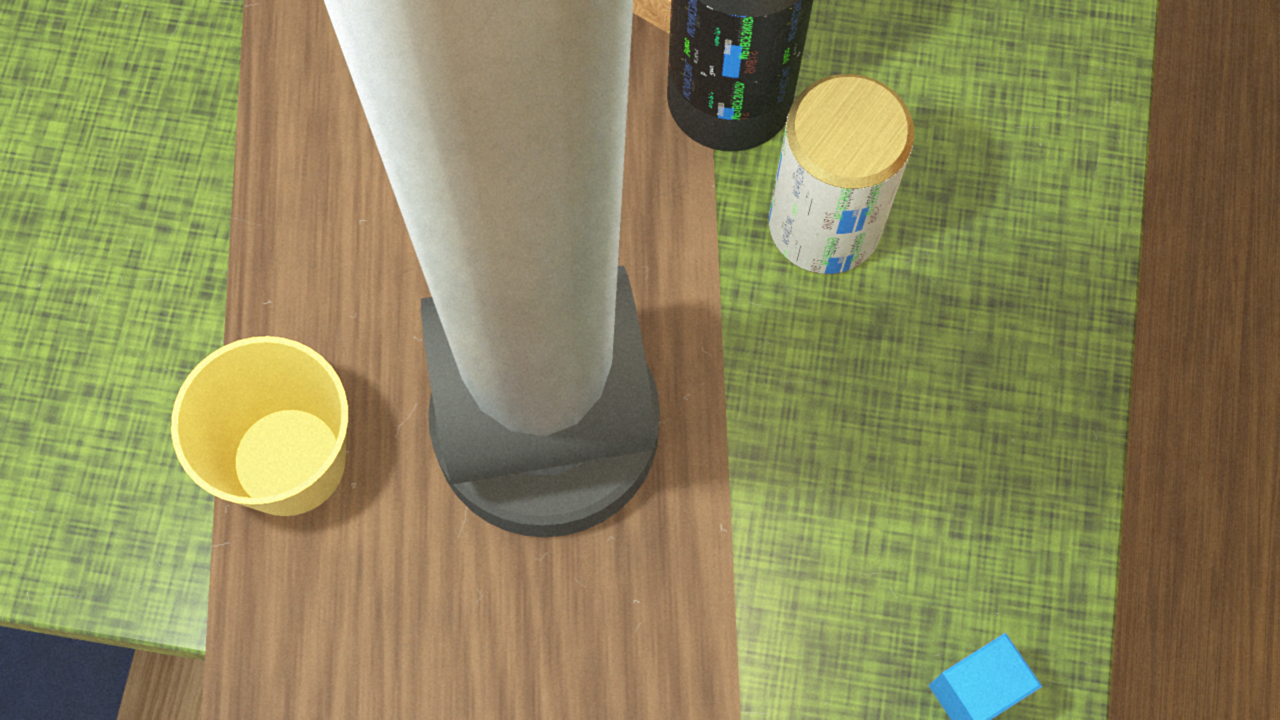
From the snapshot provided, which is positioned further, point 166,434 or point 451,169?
point 166,434

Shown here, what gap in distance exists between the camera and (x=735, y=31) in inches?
33.62

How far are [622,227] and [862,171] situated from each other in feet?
0.57

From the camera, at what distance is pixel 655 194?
0.97m

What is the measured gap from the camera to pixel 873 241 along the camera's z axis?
0.93 metres

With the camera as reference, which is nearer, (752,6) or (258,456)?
(752,6)

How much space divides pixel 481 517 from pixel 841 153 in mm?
273

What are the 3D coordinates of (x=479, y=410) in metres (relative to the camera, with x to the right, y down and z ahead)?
(-0.076, 0.024, 0.788)

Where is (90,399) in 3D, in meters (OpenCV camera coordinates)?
(-0.307, 0.022, 0.929)

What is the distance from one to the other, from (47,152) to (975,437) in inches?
22.22

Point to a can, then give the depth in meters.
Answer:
[839, 172], 0.844 meters

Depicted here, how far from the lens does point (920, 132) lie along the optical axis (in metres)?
0.99

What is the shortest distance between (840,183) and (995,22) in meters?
0.23

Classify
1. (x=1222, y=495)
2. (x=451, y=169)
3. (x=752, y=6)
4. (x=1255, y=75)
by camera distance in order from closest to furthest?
1. (x=451, y=169)
2. (x=752, y=6)
3. (x=1222, y=495)
4. (x=1255, y=75)

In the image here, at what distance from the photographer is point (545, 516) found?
34.26 inches

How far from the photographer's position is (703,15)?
0.85m

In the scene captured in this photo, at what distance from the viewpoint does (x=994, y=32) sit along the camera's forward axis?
1.01m

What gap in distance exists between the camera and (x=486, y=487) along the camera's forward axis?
2.871ft
